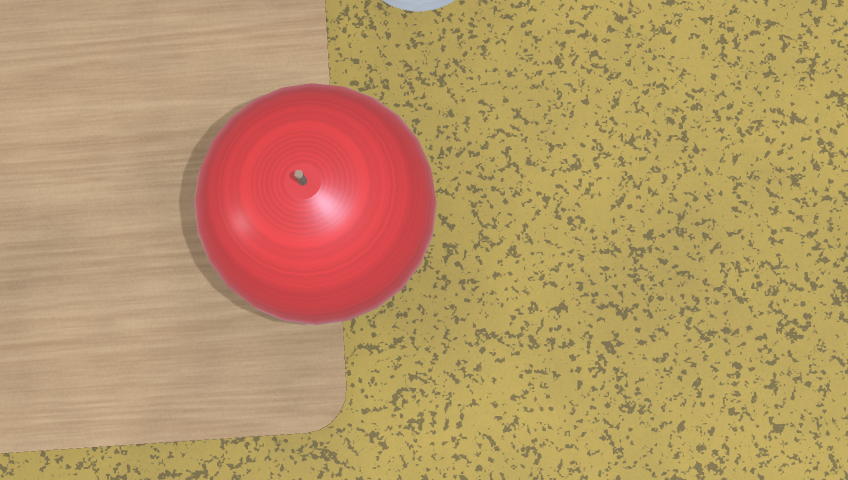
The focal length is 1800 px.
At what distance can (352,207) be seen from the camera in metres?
0.53

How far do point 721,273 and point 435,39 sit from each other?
0.12 m

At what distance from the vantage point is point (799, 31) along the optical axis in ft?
1.96

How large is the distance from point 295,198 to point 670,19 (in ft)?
0.51

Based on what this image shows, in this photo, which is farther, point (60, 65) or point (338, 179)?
point (60, 65)

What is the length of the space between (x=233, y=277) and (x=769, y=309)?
0.17 m

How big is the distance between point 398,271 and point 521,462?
82mm

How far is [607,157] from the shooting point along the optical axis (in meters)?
0.59

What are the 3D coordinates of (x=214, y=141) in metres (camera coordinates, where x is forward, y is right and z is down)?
(0.548, -0.064, -0.030)

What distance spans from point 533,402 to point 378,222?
9.2 centimetres

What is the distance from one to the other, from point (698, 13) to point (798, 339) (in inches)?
4.47

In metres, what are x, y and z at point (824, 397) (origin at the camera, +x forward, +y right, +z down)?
(0.576, 0.128, 0.051)

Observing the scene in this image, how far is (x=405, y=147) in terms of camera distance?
541mm

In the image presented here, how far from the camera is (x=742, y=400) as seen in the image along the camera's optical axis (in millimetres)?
577

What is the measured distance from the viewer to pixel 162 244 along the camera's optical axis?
59.5 centimetres

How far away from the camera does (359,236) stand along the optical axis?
1.729ft

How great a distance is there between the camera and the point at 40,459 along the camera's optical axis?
0.59m

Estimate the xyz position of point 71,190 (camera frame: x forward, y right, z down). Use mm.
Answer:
(599, -118, -17)

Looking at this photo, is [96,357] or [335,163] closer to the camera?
[335,163]

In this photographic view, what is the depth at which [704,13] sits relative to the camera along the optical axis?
23.62 inches

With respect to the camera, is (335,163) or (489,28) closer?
(335,163)
